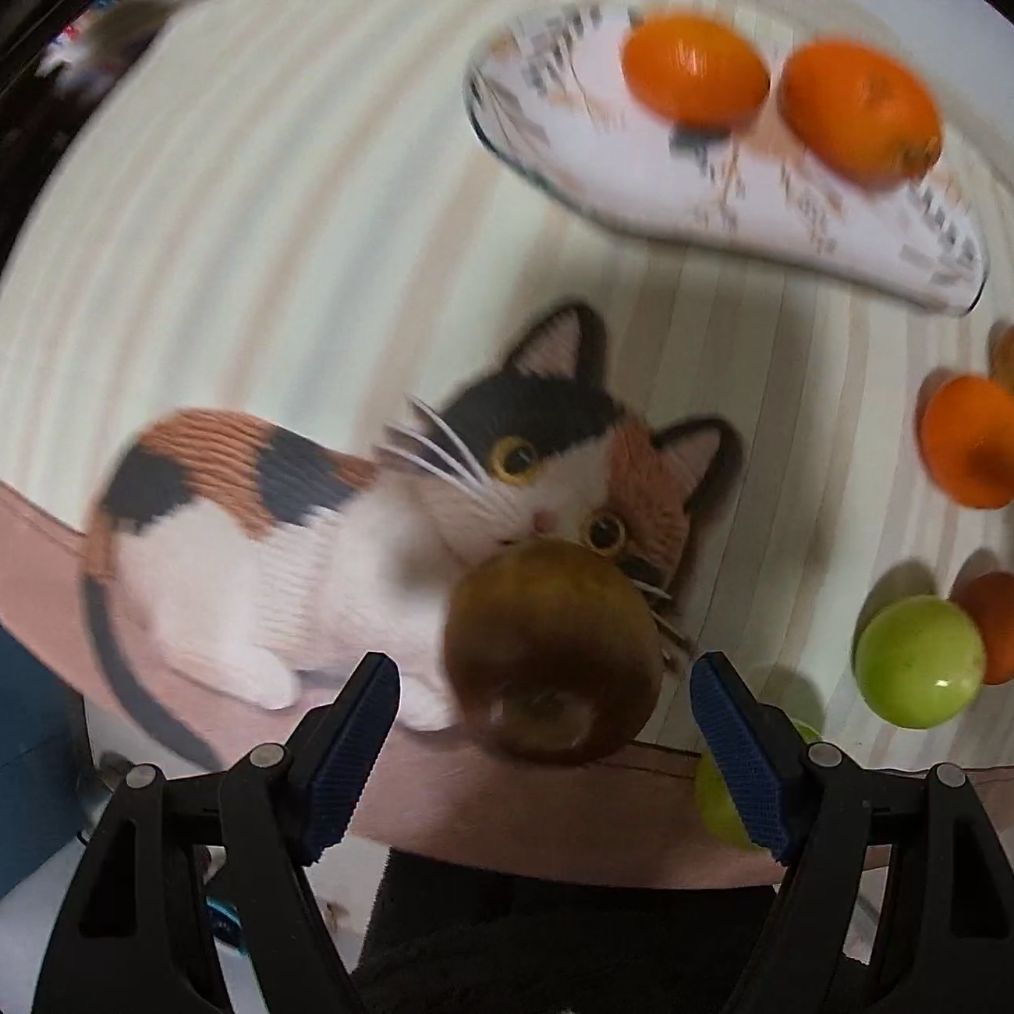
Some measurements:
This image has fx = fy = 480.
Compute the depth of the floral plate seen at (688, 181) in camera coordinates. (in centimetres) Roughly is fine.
The floral plate seen at (688, 181) sits about 15 cm away.
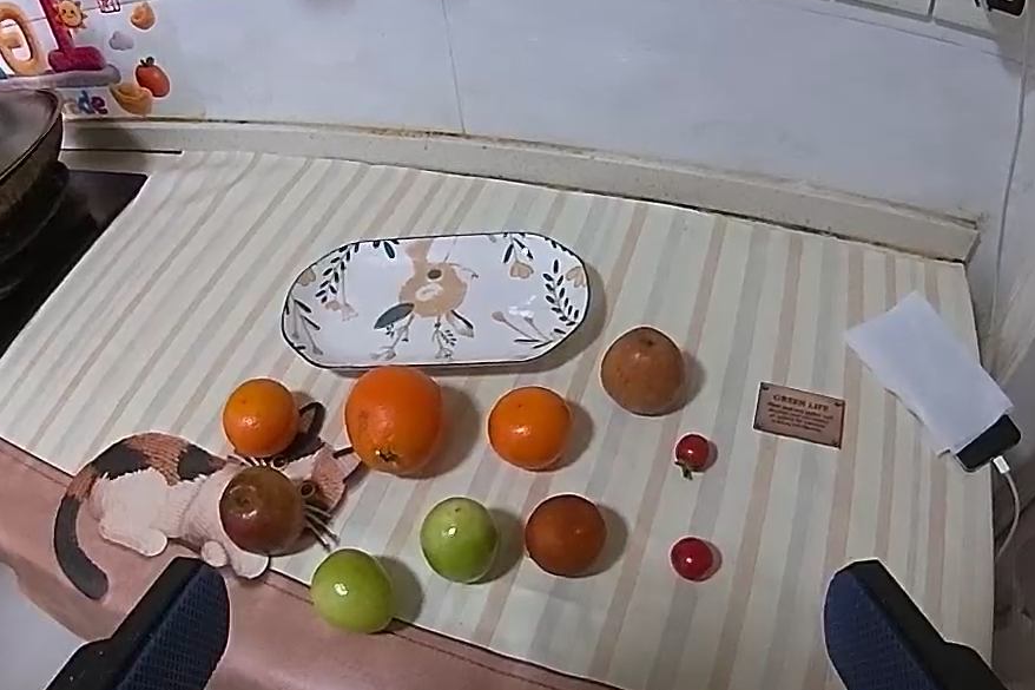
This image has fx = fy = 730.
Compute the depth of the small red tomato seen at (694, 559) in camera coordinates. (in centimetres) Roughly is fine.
The small red tomato seen at (694, 559) sits about 48 cm away.
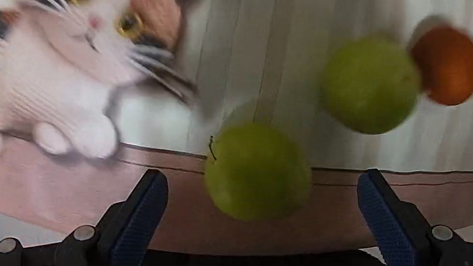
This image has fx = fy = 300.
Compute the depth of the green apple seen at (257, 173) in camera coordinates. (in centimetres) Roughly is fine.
The green apple seen at (257, 173) sits about 13 cm away.
